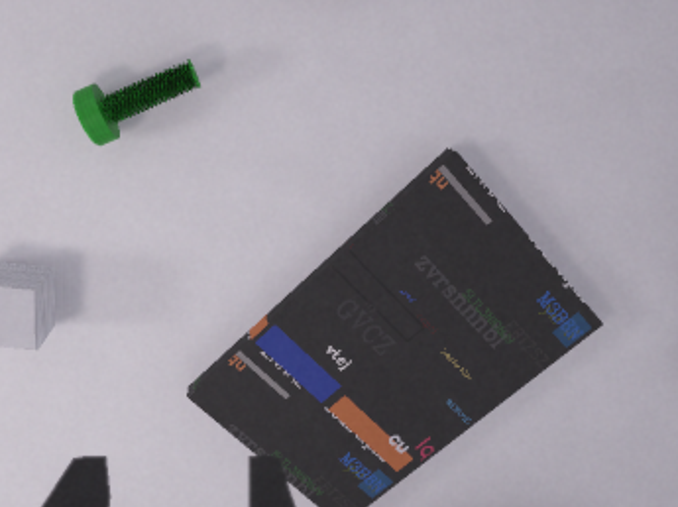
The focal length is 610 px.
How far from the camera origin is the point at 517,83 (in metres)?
0.366

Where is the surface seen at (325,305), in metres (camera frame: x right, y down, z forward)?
(-0.010, 0.032, 0.371)

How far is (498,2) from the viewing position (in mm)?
352

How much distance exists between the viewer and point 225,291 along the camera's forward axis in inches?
14.67

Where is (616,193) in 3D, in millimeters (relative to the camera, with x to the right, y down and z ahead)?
(161, -34, 395)

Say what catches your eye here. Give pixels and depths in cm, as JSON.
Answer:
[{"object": "book", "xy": [395, 342], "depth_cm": 38.6}, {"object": "bolt", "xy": [130, 101], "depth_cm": 31.3}, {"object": "cube", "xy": [10, 305], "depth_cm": 31.4}]

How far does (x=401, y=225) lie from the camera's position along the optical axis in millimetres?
364

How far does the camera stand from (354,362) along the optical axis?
0.386 meters

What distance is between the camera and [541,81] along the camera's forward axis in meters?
0.368

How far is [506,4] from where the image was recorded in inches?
13.90

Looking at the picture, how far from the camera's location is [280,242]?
370mm
